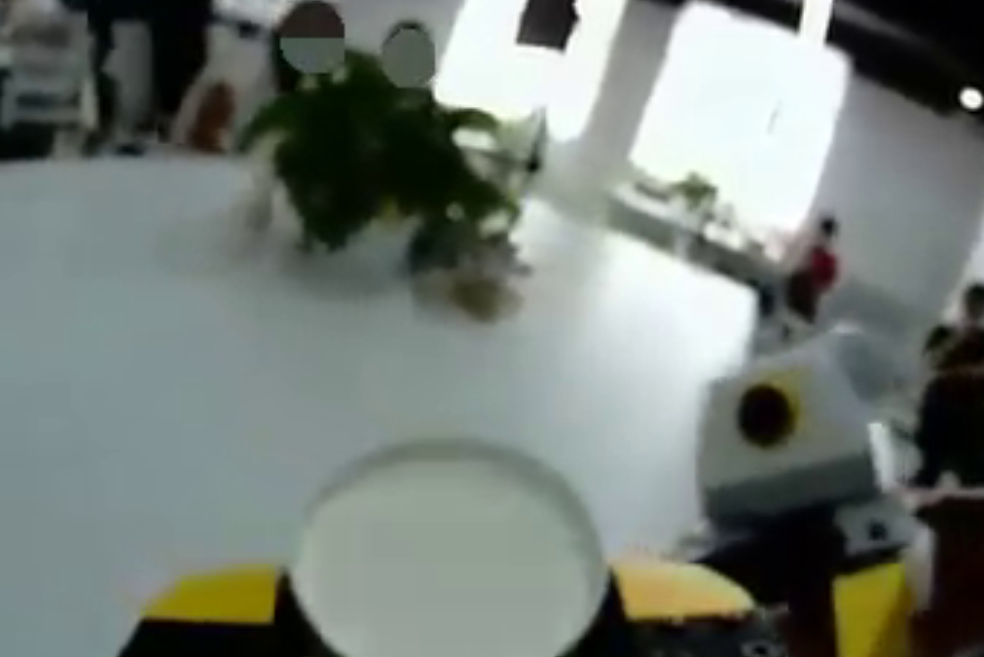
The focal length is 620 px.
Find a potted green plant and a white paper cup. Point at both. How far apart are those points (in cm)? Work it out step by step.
Potted green plant: pixel (363, 150), depth ≈ 73.3 cm
White paper cup: pixel (448, 576), depth ≈ 9.2 cm
Gap across the image ≈ 24.1 cm
Depth gap = 73.3 − 9.2 = 64.1 cm
Distance = √(gap across the image² + depth gap²) = √(24.1² + 64.1²) = 68.5 cm
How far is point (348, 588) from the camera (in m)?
0.090
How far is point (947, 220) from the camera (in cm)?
396.3
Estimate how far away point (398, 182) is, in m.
0.783
